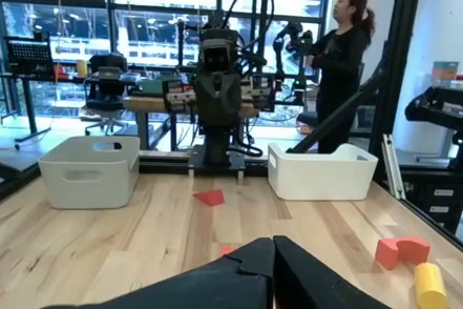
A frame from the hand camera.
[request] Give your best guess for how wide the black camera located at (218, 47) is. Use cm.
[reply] 6.2 cm
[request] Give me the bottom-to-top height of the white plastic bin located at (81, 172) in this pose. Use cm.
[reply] 8.3 cm
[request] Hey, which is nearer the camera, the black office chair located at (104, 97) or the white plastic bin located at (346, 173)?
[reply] the white plastic bin
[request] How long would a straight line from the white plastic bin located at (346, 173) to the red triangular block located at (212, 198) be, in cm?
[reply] 25.7 cm
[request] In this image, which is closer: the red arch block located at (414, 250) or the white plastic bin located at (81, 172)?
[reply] the red arch block
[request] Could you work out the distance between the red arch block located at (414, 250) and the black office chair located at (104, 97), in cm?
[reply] 373.9 cm
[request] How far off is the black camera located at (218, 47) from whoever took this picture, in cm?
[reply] 56.7 cm
